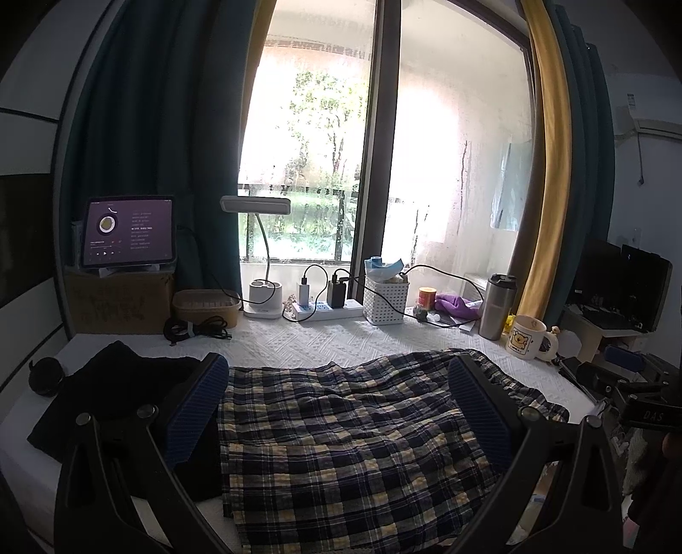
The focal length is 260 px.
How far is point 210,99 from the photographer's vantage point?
413 millimetres

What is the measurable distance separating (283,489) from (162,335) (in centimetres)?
42.8

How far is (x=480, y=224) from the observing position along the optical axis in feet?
2.692

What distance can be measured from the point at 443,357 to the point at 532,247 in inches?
25.93

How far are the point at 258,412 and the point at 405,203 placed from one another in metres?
0.661

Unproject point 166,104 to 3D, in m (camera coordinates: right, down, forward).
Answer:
(-0.391, -0.401, 0.393)

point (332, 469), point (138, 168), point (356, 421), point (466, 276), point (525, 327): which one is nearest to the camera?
point (332, 469)

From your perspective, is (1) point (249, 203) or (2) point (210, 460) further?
(1) point (249, 203)

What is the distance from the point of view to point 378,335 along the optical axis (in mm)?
605

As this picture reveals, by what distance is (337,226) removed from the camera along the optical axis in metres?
0.745

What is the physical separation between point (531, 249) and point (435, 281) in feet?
1.329

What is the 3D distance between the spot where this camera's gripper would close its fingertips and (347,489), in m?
0.187

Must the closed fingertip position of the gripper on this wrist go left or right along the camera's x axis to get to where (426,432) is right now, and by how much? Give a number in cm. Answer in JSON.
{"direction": "right", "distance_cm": 10.6}

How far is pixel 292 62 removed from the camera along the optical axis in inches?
21.56

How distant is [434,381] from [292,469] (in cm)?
29.6

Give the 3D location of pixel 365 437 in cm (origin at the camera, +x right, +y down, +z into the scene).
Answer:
(3.4, 20.1, 29.1)

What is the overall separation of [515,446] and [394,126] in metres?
0.772

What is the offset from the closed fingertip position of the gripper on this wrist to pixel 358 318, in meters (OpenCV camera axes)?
(0.054, 0.065, 0.564)

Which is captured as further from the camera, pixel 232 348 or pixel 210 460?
pixel 232 348

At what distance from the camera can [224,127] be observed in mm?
447

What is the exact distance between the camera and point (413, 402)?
36.4 cm

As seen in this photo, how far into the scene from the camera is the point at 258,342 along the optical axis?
51.8cm

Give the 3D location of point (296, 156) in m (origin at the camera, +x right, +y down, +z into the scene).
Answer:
(-0.116, -0.340, 0.651)

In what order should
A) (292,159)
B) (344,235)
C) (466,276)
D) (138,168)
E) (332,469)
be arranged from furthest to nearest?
1. (466,276)
2. (344,235)
3. (292,159)
4. (138,168)
5. (332,469)

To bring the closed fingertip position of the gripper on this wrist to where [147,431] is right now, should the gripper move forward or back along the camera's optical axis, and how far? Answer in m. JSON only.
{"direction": "back", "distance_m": 0.079}

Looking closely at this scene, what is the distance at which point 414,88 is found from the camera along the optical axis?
620 mm

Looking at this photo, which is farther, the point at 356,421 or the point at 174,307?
the point at 174,307
